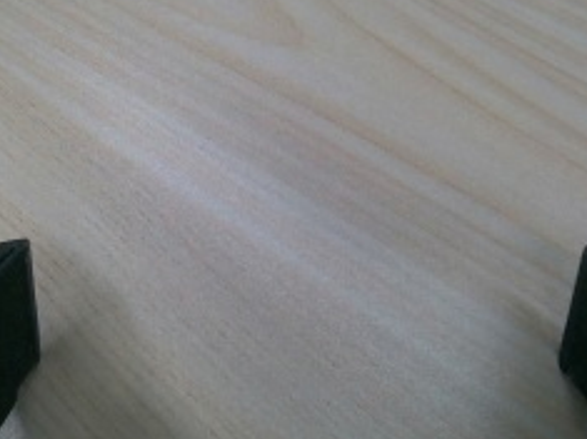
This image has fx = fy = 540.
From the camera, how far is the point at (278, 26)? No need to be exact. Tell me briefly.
From the viewpoint of this photo, the point at (278, 26) is 13 centimetres away.
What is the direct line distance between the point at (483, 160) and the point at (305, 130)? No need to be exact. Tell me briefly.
As the crow flies, the point at (483, 160) to the point at (305, 130) is 4 centimetres.
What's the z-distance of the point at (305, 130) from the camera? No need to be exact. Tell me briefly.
The depth of the point at (305, 130) is 12 centimetres.
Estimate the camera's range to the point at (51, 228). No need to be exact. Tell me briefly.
The depth of the point at (51, 228) is 10 centimetres.
